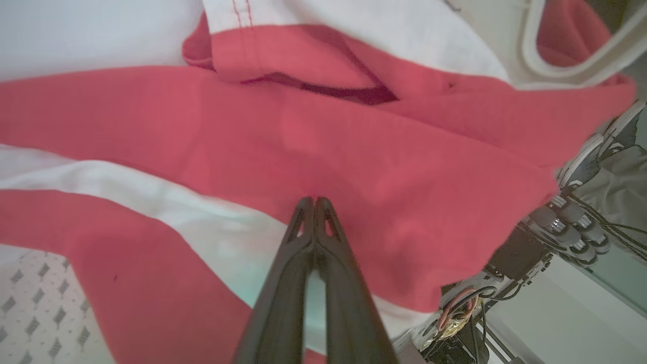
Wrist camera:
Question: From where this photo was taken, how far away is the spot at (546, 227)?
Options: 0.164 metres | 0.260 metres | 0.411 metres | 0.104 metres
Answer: 0.260 metres

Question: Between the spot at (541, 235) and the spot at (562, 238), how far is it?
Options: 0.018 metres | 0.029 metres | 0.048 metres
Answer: 0.018 metres

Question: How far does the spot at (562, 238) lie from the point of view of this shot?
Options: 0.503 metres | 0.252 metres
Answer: 0.252 metres

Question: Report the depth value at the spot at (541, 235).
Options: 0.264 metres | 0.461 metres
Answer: 0.264 metres

